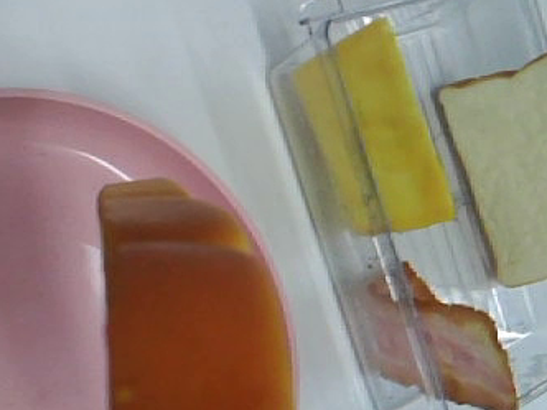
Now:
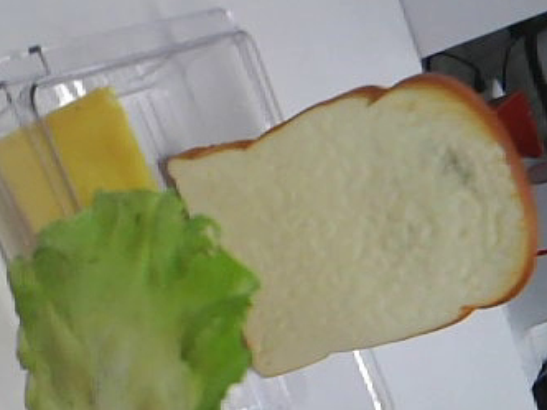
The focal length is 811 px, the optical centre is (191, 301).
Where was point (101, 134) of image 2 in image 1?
[375, 57]
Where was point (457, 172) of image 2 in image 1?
out of view
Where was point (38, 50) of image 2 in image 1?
out of view
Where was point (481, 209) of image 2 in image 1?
out of view
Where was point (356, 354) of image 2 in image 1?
out of view
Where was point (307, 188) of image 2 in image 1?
out of view
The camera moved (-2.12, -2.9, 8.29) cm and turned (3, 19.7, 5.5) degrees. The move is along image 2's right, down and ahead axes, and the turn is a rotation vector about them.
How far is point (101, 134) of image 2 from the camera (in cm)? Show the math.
Match in image 1: (375, 57)
Lens distortion: small
Without the rotation = (375, 57) rotated by (-3, -19.7, -5.5) degrees = (71, 103)
Parallax in y = 103 - 134 = -31 px
Pixels from centre = 103 - 301 = -198 px
Depth = (focal length × move down - pixels from centre × move ahead) / parallax = (811 × (-2.9) - (-198) × 8.29) / (-31) = (-2351.9 - (-1641.42)) / (-31) = -710.48 / (-31) = 22.9 cm
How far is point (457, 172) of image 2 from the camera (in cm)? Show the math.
Match in image 1: out of view, so can't triangulate
Depth by eye ≈ 30.6 cm
